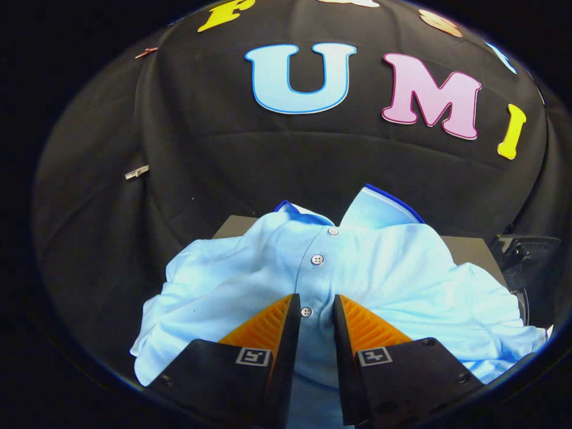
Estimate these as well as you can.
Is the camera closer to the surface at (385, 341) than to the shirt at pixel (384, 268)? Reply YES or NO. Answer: YES
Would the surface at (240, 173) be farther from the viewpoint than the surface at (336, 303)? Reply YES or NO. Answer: YES
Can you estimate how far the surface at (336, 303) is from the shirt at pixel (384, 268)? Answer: approximately 59 mm
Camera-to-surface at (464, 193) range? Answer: approximately 524 mm
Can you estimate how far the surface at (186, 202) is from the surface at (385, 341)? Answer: approximately 924 mm
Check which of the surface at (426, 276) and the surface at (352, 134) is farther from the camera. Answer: the surface at (352, 134)
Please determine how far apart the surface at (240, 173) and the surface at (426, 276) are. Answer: approximately 685 mm
